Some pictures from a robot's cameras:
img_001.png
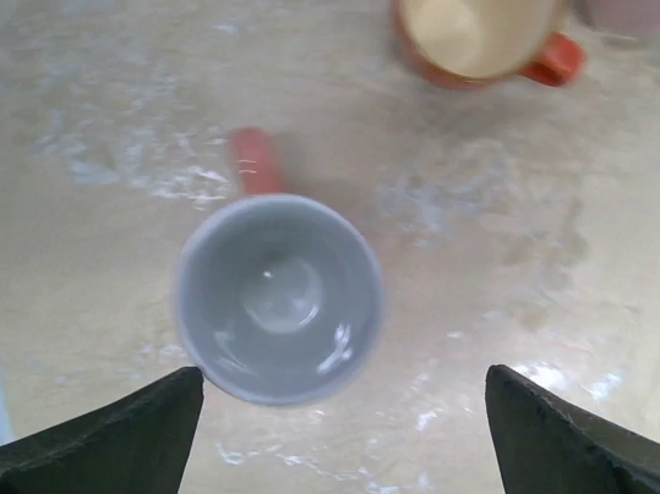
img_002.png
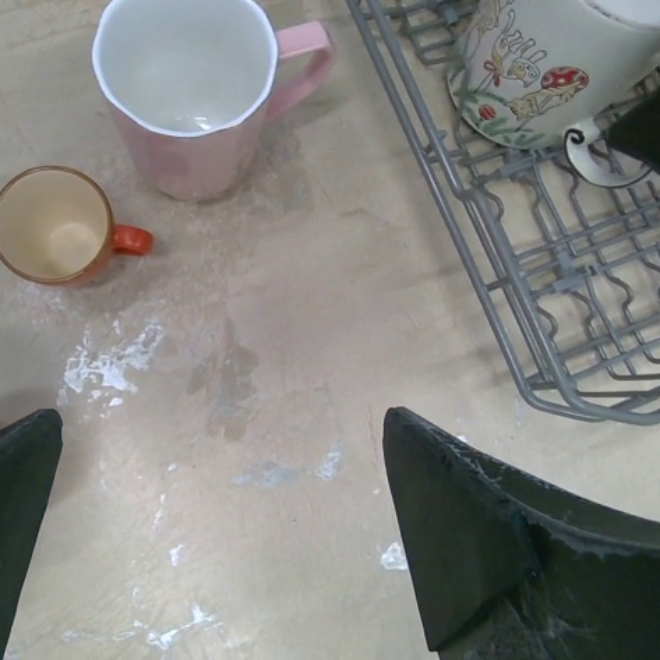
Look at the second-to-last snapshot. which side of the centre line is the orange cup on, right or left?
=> right
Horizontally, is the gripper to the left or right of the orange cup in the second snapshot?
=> right
